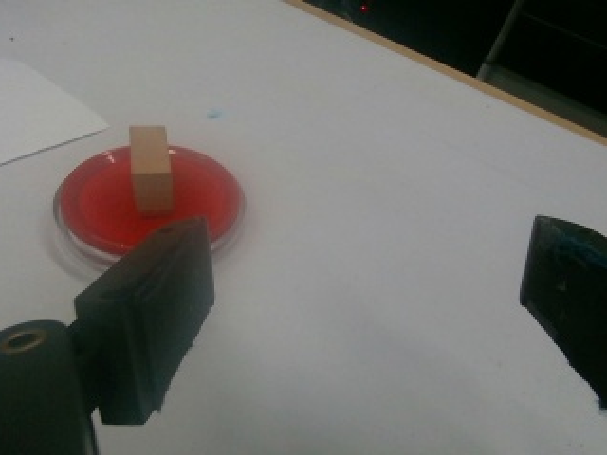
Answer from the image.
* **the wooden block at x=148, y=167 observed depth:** 16.8 centimeters
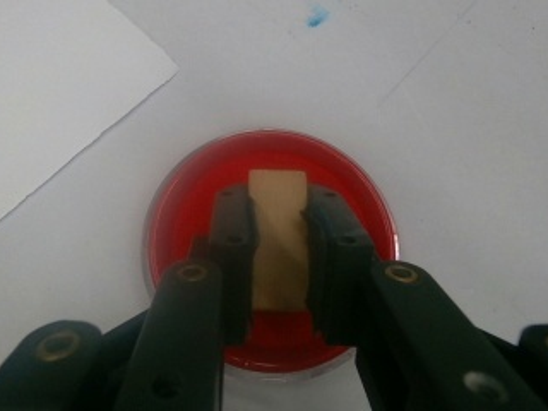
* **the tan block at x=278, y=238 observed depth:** 9.5 centimeters
